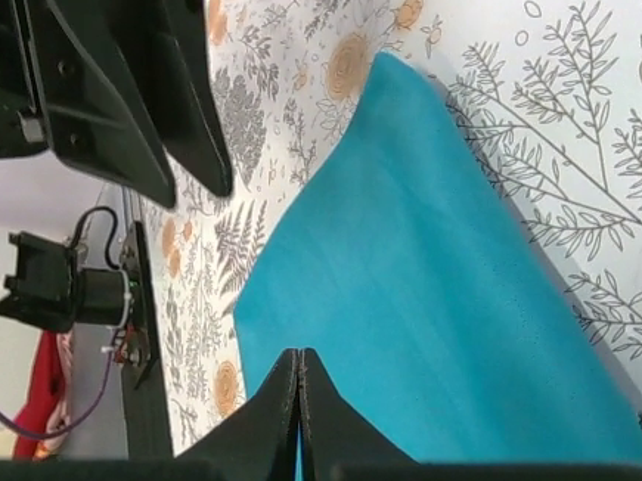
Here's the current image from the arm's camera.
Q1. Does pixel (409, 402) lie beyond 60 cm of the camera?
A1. No.

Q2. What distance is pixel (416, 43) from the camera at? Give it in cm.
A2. 29.7 cm.

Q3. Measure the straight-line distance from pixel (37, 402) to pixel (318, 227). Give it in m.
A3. 0.785 m.

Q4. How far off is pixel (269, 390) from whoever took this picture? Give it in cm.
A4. 10.9 cm.

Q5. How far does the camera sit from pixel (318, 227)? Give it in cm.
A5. 31.7 cm.

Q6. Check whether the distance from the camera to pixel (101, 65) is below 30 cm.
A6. Yes.

